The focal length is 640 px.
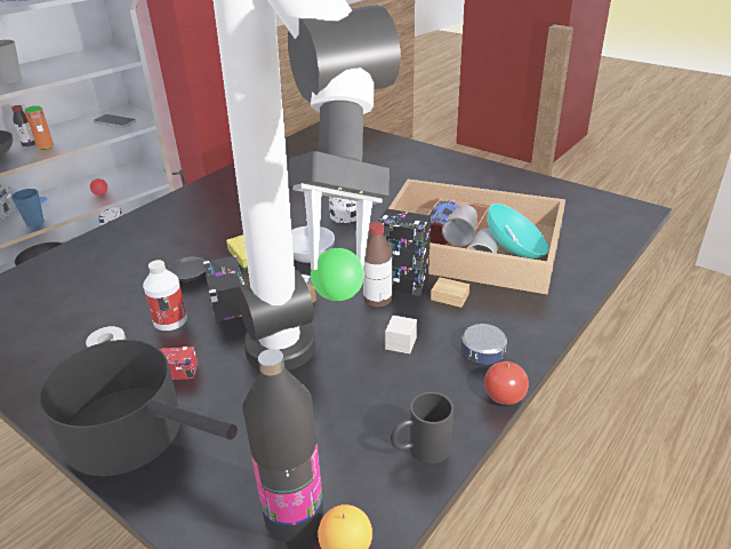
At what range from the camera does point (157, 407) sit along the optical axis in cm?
97.6

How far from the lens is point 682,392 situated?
6.849ft

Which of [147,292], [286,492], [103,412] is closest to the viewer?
[286,492]

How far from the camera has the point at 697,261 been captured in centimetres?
266.1

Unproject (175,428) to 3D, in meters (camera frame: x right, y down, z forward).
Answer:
(-0.319, 0.257, 1.078)

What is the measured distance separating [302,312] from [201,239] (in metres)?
0.551

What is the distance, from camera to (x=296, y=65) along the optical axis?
839mm

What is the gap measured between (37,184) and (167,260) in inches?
45.04

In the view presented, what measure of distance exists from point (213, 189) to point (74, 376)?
2.767 ft

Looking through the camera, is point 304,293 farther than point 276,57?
Yes

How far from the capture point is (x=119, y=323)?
4.389 feet

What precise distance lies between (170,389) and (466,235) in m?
0.748

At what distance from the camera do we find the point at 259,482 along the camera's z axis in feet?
2.827

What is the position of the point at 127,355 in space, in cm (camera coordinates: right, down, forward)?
(-41.8, 14.1, 113.0)

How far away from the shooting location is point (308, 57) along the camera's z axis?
791mm

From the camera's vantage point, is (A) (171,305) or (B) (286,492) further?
(A) (171,305)

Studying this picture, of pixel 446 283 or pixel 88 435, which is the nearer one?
pixel 88 435

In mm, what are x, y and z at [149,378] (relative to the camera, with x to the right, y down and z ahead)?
(-388, 185, 1154)

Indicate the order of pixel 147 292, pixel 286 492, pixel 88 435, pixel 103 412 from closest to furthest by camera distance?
pixel 286 492
pixel 88 435
pixel 103 412
pixel 147 292

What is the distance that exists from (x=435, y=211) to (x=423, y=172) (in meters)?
0.358

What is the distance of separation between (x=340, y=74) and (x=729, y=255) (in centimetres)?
232.2

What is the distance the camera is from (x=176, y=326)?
51.77 inches

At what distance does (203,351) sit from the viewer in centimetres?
125.6
